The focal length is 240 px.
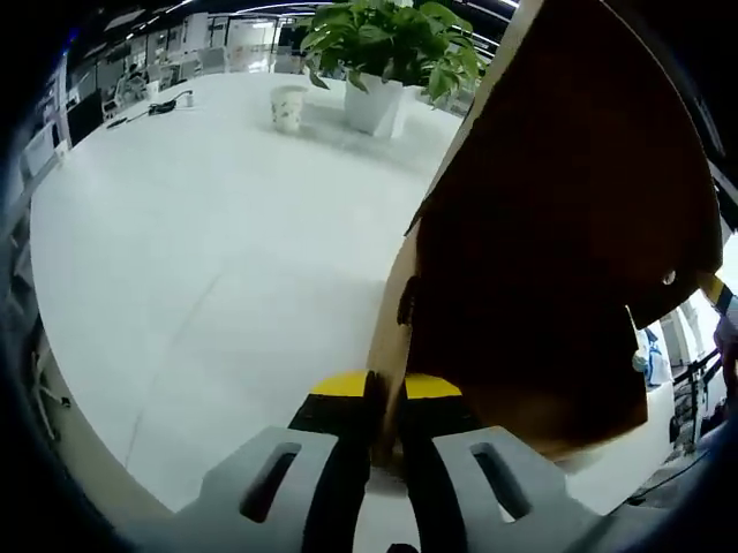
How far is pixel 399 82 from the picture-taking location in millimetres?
337

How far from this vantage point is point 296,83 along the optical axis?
680mm

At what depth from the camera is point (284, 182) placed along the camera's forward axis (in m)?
0.284

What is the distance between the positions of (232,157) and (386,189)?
9.71 inches

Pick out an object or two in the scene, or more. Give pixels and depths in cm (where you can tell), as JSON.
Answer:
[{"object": "brown cardboard shoe box", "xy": [554, 230]}, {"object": "potted plant", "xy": [386, 46]}, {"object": "paper cup", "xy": [285, 107], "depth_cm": 34.2}, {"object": "white table", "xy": [173, 265], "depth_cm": 17.4}]

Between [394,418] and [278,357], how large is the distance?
11.2 cm

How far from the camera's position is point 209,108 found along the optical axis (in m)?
0.427

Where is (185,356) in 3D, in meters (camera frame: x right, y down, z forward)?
(-0.150, 0.069, 0.134)

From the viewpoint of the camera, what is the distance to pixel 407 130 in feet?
1.701

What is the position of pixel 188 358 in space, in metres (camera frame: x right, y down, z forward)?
(-0.146, 0.070, 0.134)

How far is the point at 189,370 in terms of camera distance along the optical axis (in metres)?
0.130

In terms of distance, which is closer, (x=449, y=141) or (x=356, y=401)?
(x=356, y=401)

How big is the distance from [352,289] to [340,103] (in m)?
0.602

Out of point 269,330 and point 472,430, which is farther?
point 269,330

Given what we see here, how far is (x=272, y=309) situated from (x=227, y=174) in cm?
22.1

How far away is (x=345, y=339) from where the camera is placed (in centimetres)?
18.4

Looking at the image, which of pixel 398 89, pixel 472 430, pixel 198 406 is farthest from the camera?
pixel 398 89

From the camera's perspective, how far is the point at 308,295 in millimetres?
199
